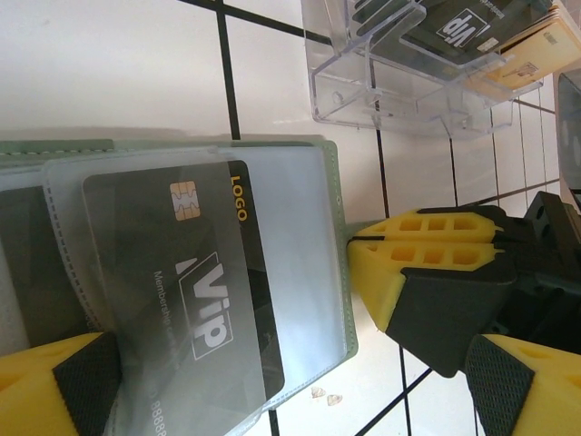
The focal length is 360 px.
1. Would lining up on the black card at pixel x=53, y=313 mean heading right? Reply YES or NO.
NO.
